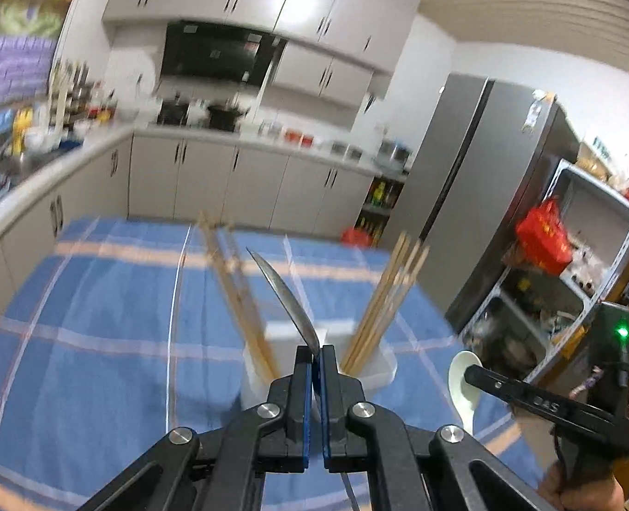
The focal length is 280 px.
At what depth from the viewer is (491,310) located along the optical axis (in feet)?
5.242

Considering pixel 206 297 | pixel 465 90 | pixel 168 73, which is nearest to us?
pixel 206 297

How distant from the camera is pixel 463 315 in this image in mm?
1630

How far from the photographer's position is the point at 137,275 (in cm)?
39.7

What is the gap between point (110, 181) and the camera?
1.335m

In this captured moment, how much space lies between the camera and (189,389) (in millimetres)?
275

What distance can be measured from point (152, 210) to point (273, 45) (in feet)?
5.251

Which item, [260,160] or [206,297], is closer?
[206,297]

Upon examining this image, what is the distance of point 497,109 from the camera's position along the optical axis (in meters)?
1.247

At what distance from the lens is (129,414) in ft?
0.709

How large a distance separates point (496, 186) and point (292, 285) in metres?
1.358

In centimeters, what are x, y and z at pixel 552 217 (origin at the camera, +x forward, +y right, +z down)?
(95.0, 107.8, -20.2)

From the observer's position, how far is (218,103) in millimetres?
1885

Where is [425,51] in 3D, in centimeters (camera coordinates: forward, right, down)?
(227.0, 115.6, -219.5)

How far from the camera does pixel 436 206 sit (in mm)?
1706

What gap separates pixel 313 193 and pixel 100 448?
7.388ft

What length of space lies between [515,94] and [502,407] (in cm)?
161.9

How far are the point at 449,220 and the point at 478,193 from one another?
0.883 ft

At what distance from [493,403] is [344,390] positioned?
0.469 metres

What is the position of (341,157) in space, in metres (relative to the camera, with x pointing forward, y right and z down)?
(2.380, 0.231, -0.857)

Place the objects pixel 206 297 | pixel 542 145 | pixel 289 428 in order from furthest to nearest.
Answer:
pixel 542 145 > pixel 206 297 > pixel 289 428

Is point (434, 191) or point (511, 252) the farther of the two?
point (434, 191)

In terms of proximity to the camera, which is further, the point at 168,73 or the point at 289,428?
the point at 168,73
